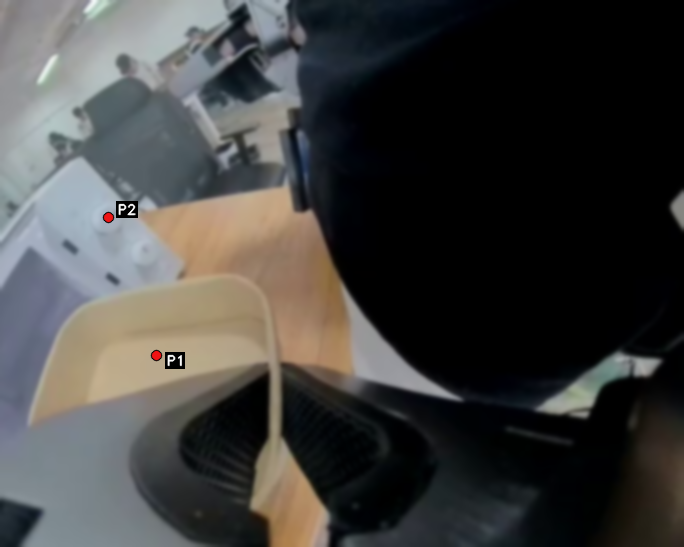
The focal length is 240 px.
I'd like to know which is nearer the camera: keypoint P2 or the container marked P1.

the container marked P1

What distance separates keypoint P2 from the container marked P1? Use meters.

about 0.218 meters

